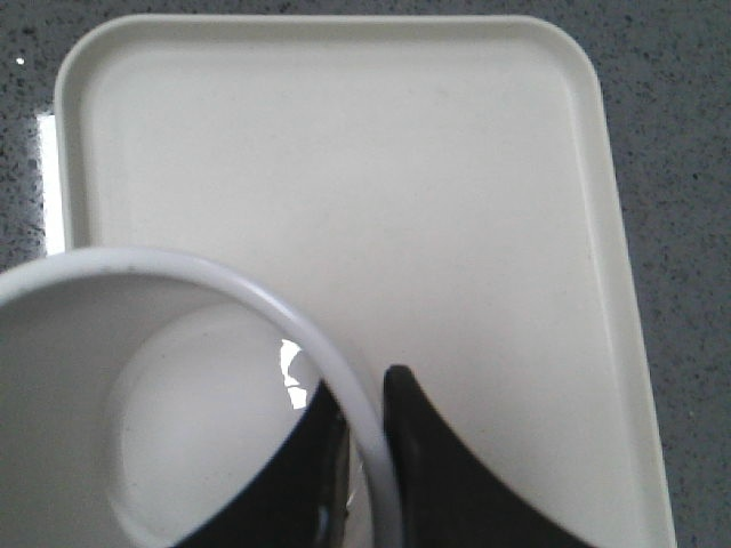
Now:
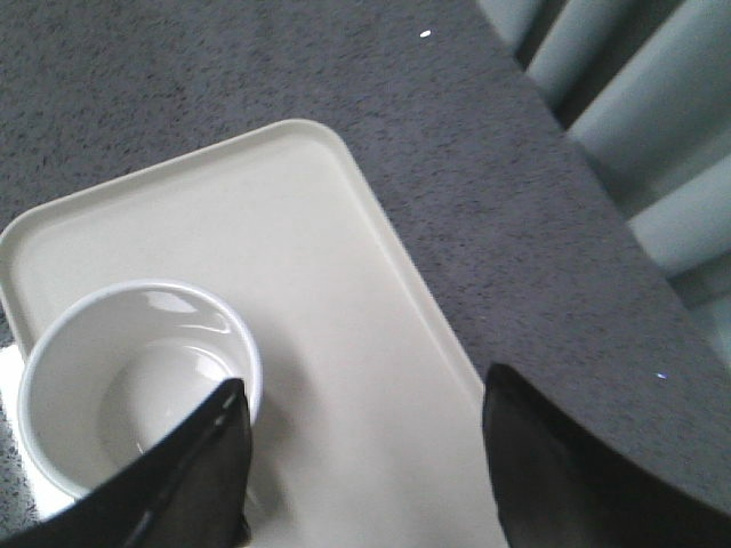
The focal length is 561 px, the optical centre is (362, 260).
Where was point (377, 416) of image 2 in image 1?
hidden
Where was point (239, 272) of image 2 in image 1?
[392, 221]
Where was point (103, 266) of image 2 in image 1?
[211, 141]
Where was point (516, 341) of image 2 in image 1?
[718, 457]
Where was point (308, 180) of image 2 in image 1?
[528, 122]
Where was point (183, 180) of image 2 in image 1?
[358, 54]
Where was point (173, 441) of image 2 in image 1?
on the gripper
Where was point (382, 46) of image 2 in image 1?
out of view
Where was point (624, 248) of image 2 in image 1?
out of view
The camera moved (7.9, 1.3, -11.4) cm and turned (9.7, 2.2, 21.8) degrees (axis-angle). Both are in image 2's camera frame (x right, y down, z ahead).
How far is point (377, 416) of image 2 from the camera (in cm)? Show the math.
Same point in image 1: hidden, so can't triangulate
Depth ≈ 32.5 cm
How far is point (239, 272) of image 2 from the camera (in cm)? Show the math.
Same point in image 1: (392, 221)
Lens distortion: small
Corrected for the turn = (392, 221) rotated by (-9.7, -2.2, -21.8) degrees = (372, 310)
Shift in x = 372 − 239 = 133 px
Pixels from centre = 372 − 362 = 10 px
Depth = (focal length × move right − pixels from centre × move ahead) ÷ shift = (561 × 7.9 − 10 × (-11.4)) ÷ 133 = (4431.9 − (-114)) ÷ 133 = 4545.9 ÷ 133 = 34.2 cm
